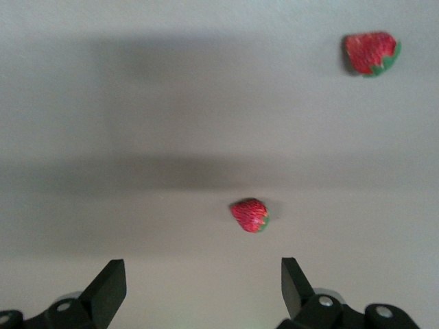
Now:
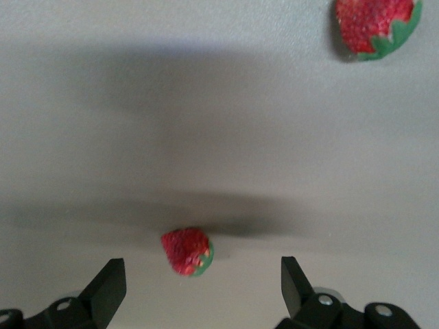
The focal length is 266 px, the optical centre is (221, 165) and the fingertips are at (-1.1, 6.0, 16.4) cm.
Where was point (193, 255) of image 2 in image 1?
[256, 217]
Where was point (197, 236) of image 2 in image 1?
[258, 204]
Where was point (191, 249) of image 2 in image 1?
[254, 213]
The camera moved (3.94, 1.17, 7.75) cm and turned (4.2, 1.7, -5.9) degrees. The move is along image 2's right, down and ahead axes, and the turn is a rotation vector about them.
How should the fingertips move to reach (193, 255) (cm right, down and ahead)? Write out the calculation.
Same point in image 1: (256, 217)
Lens distortion: small
Without the rotation = (256, 217) rotated by (-4.2, -1.7, 5.9) degrees = (242, 240)
Disparity in x = 242 - 193 = 49 px
Pixels from centre = 242 - 221 = 21 px
Depth = (focal length × move right - pixels from centre × move ahead) / disparity = (266 × 3.94 - 21 × 7.75) / 49 = (1048.04 - 162.75) / 49 = 885.29 / 49 = 18.1 cm
Right of the camera = (x - centre x) × depth / focal length = (193 - 221) × 18.1 / 266 = -1.9 cm
Down from the camera = (y - centre y) × depth / focal length = (255 - 165) × 18.1 / 266 = 6.1 cm
Offset = (right, down, depth) - fingertips = (-1.9, 6.1, 18.1) - (-1.1, 6.0, 16.4) = (-0.8, 0.1, 1.7) cm
Between the fingers? no
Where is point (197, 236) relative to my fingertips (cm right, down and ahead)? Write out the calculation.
Same point in image 1: (258, 204)
Lens distortion: small
Without the rotation = (258, 204) rotated by (-4.2, -1.7, 5.9) degrees = (245, 227)
Disparity in x = 245 - 197 = 48 px
Pixels from centre = 245 - 221 = 24 px
Depth = (focal length × move right - pixels from centre × move ahead) / disparity = (266 × 3.94 - 24 × 7.75) / 48 = (1048.04 - 186) / 48 = 862.04 / 48 = 18.0 cm
Right of the camera = (x - centre x) × depth / focal length = (197 - 221) × 18.0 / 266 = -1.6 cm
Down from the camera = (y - centre y) × depth / focal length = (236 - 165) × 18.0 / 266 = 4.8 cm
Offset = (right, down, depth) - fingertips = (-1.6, 4.8, 18.0) - (-1.1, 6.0, 16.4) = (-0.5, -1.2, 1.6) cm
Between the fingers? no
